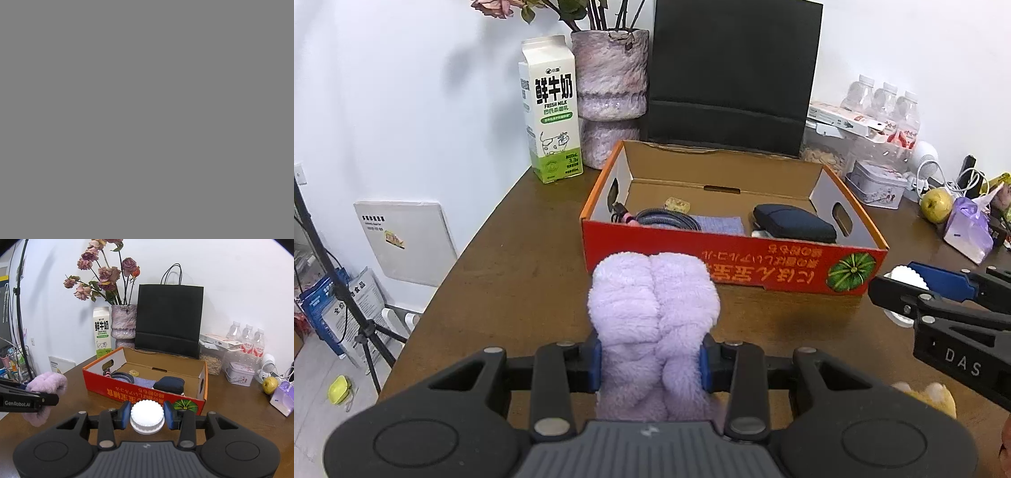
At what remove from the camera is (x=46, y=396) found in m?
0.14

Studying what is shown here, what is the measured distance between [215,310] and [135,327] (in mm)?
347

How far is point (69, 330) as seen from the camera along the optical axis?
82.8 cm

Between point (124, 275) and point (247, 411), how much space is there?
0.60 m

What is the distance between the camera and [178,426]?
0.10 meters

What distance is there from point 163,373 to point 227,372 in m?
0.26

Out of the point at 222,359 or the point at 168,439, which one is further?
the point at 222,359

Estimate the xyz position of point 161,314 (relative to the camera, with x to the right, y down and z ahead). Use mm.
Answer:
(55, -211, 473)

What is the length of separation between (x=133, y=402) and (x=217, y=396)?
25.5cm

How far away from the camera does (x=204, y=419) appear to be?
0.288 ft

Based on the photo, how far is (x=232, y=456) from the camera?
4.1 cm

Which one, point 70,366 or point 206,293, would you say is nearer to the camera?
point 206,293

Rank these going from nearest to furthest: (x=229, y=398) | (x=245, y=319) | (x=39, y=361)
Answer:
1. (x=229, y=398)
2. (x=245, y=319)
3. (x=39, y=361)

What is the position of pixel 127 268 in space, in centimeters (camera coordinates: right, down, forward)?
(-6.5, -34.9, 36.4)

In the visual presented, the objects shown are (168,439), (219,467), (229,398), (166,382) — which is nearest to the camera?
(219,467)

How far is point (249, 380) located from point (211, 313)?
1.039 ft

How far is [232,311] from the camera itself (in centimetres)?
45.4

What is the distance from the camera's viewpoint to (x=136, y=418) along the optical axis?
0.13 metres

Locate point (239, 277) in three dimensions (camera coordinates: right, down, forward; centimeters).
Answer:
(38.6, -39.4, 36.9)

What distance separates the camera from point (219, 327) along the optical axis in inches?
19.95

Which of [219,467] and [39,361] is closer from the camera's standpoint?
[219,467]

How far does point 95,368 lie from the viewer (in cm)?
40.3

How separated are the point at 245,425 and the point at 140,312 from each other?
52.7 centimetres
